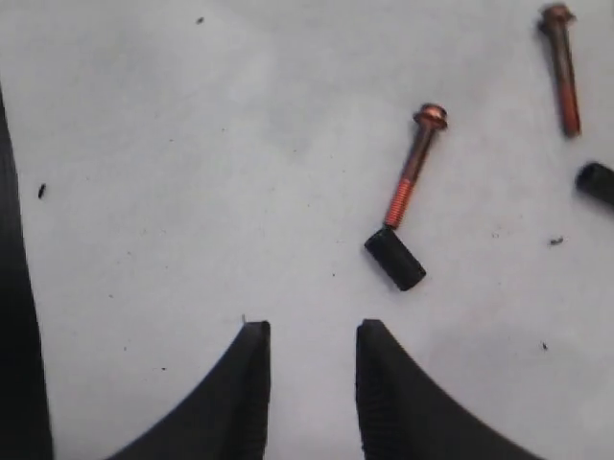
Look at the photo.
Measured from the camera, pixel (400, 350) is 8.9 cm away.
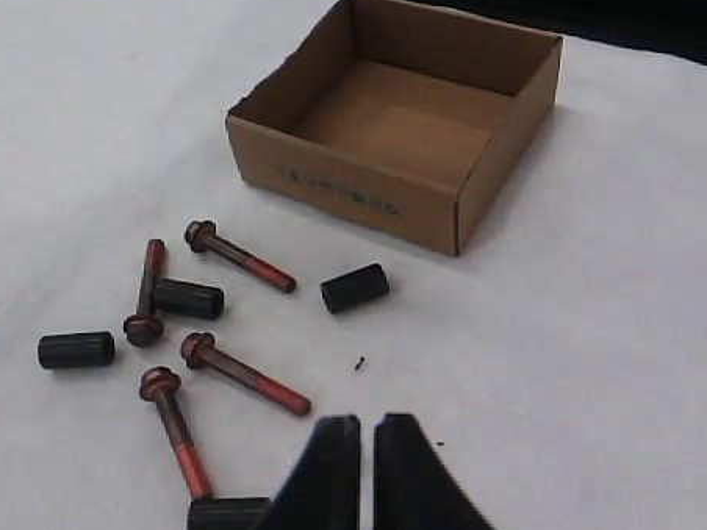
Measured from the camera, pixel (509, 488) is 34.8 cm away.
